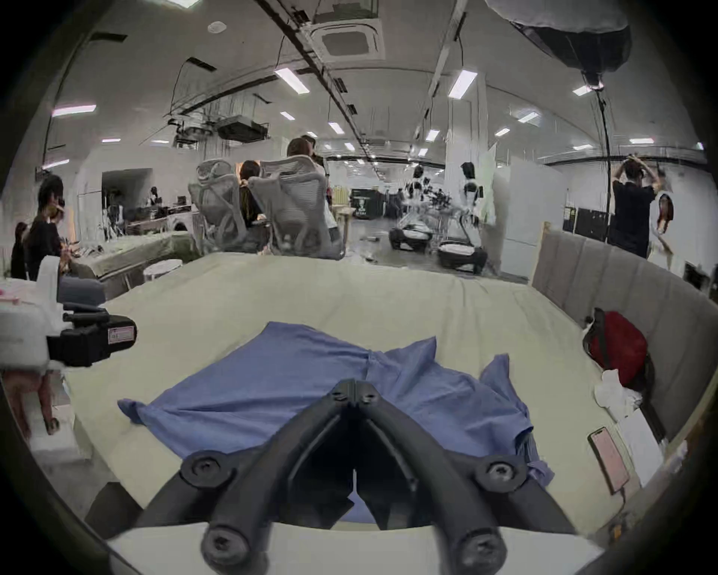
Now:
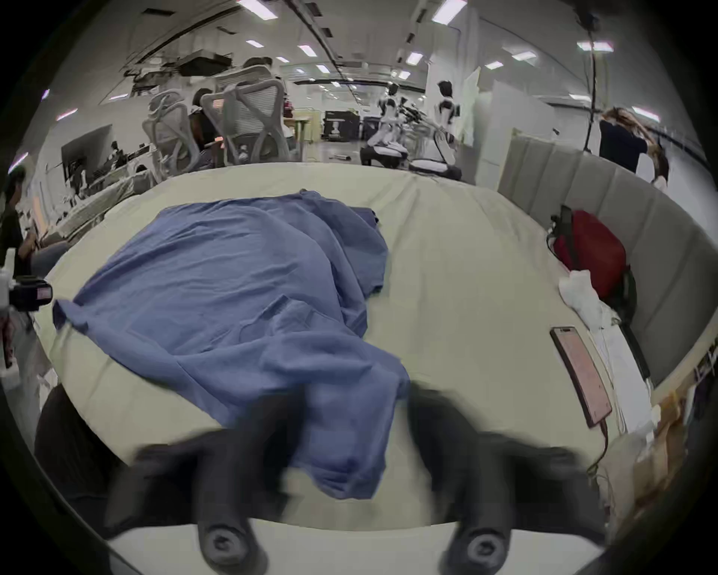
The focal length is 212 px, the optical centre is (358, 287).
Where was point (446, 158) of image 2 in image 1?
[471, 239]
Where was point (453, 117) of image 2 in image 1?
[477, 199]
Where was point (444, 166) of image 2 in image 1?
[472, 249]
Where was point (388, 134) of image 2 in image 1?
[415, 216]
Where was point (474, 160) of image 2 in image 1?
[498, 238]
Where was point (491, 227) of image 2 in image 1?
[540, 342]
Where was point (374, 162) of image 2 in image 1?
[403, 245]
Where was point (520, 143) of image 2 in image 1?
[552, 239]
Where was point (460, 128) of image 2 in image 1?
[483, 207]
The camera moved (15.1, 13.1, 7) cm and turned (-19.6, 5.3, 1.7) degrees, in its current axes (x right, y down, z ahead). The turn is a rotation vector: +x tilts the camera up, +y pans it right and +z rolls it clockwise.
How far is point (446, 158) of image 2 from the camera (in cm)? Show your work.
In image 1: (471, 239)
Lens distortion: too large to triangulate
Depth ~ 235.2 cm
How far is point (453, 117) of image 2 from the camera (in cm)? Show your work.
In image 1: (477, 199)
Lens distortion: too large to triangulate
Depth ~ 192.2 cm
